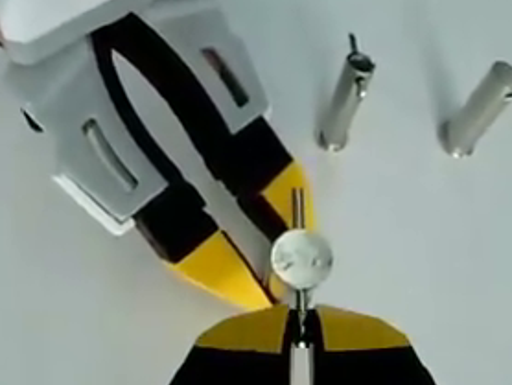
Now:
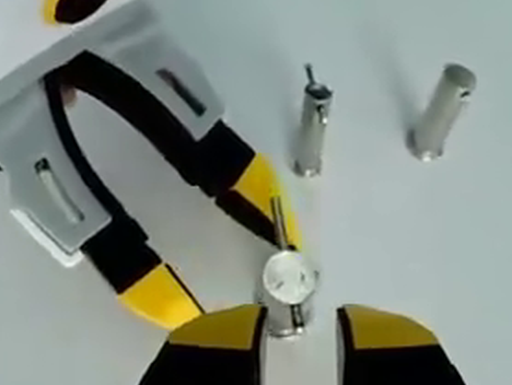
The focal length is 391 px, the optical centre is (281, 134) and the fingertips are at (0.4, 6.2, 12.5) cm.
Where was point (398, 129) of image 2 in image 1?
[432, 119]
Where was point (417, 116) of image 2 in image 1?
[454, 110]
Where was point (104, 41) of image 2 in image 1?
[151, 6]
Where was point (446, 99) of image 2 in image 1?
[489, 96]
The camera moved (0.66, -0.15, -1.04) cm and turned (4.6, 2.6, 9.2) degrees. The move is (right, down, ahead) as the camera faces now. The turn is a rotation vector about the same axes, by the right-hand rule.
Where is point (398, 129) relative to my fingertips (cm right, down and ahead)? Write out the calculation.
Match in image 1: (432, 119)
Lens distortion: too large to triangulate
Depth ≈ 25.1 cm
Right of the camera ≈ 7.7 cm
Down from the camera ≈ -0.3 cm
From the fingertips = (right, down, depth) - fingertips = (7.7, -0.3, 25.1) - (0.4, 6.2, 12.5) = (7.3, -6.5, 12.6) cm
Between the fingers? no
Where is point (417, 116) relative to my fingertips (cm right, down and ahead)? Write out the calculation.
Match in image 1: (454, 110)
Lens distortion: too large to triangulate
Depth ≈ 25.9 cm
Right of the camera ≈ 9.3 cm
Down from the camera ≈ -1.2 cm
From the fingertips = (right, down, depth) - fingertips = (9.3, -1.2, 25.9) - (0.4, 6.2, 12.5) = (8.9, -7.4, 13.4) cm
Between the fingers? no
